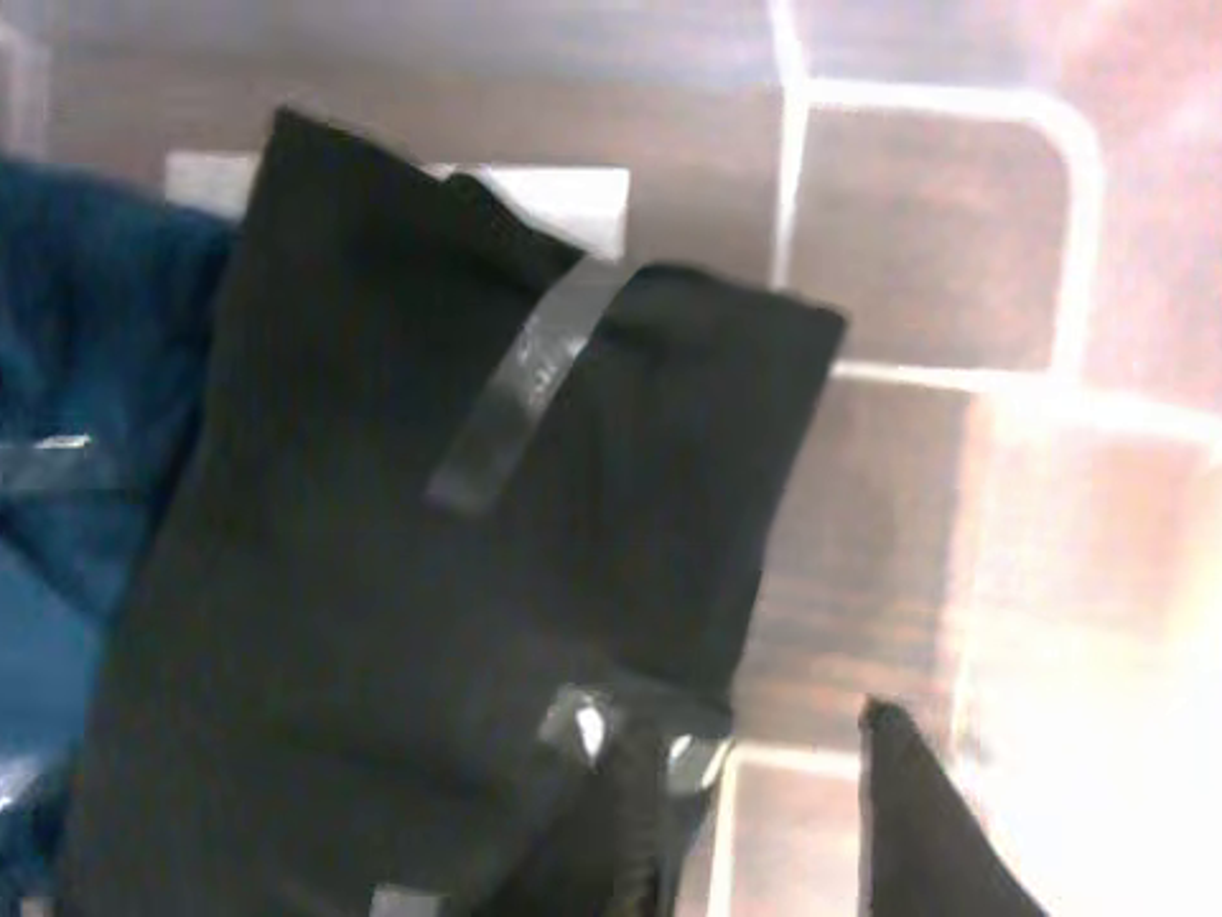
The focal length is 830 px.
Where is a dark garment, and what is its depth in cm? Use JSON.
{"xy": [360, 627], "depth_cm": 16.8}
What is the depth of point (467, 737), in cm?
16.8
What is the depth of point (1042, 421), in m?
0.214
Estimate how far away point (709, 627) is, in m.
0.174
